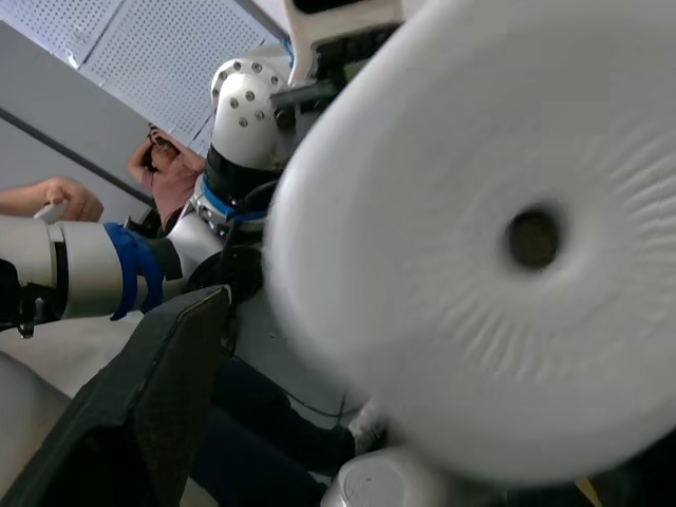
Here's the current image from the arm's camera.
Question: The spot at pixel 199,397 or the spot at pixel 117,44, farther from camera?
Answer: the spot at pixel 117,44

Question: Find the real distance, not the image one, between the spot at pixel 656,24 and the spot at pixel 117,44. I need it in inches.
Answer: ~54.6 inches

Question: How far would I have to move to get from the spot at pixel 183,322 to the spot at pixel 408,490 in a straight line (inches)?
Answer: ~14.5 inches

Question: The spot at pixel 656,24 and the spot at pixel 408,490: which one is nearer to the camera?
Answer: the spot at pixel 656,24

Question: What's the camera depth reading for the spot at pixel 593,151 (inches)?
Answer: ~3.2 inches

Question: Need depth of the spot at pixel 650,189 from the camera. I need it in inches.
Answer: ~3.2 inches

